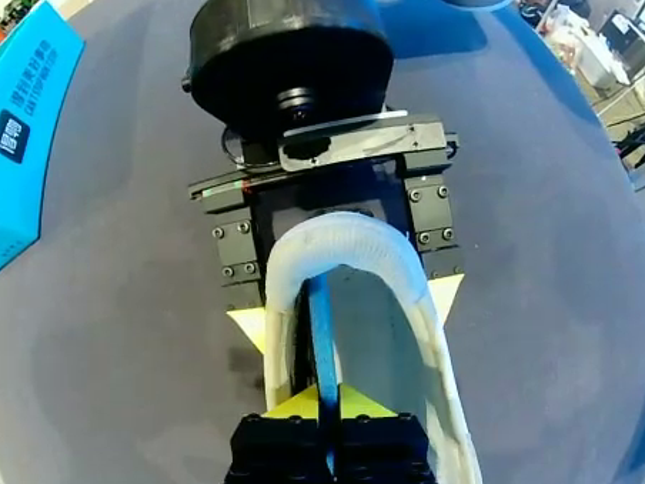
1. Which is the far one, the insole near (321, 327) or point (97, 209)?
point (97, 209)
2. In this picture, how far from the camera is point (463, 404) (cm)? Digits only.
16.6
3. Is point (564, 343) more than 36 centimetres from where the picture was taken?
no
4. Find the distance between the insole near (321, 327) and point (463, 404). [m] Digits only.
0.137
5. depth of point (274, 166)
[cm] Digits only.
13.9
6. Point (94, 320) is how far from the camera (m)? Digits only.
0.194
